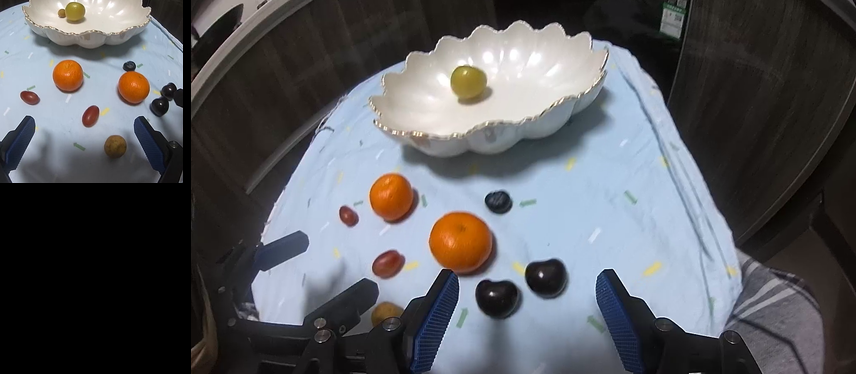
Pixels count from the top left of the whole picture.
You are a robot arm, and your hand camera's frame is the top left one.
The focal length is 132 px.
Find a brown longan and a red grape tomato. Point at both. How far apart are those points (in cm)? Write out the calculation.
Brown longan: pixel (115, 146), depth ≈ 12.7 cm
Red grape tomato: pixel (90, 115), depth ≈ 15.6 cm
Gap in the image plane ≈ 3.8 cm
Depth gap = 15.6 − 12.7 = 2.9 cm
Distance = √(gap in the image plane² + depth gap²) = √(3.8² + 2.9²) = 4.8 cm
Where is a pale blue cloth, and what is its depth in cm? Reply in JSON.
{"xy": [0, 68], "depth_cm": 21.5}
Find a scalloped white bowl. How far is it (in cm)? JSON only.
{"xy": [65, 38], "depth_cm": 19.0}
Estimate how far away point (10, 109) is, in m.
0.170
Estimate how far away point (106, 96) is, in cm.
18.7
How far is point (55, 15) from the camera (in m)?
0.311
